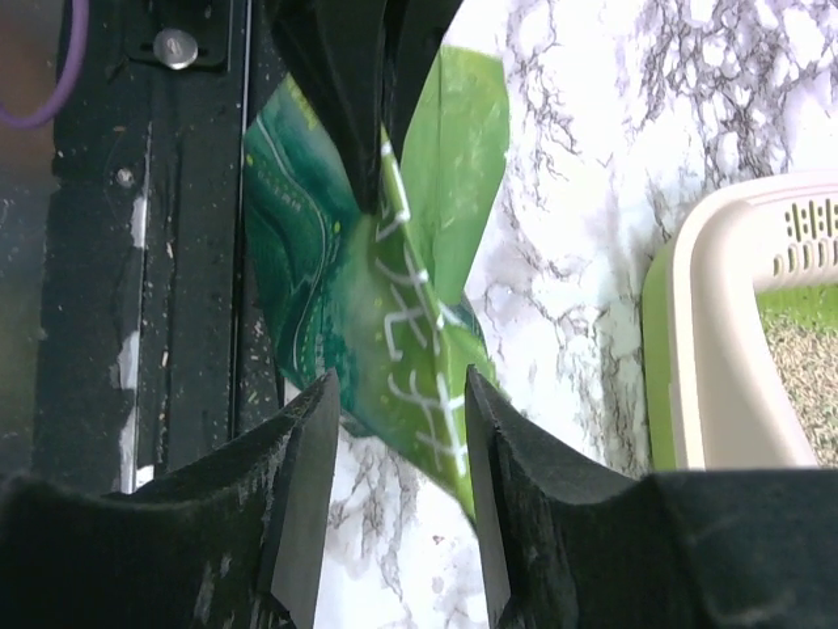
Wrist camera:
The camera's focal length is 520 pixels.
Operator check: the litter box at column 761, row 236 left or right of TCP?
Right.
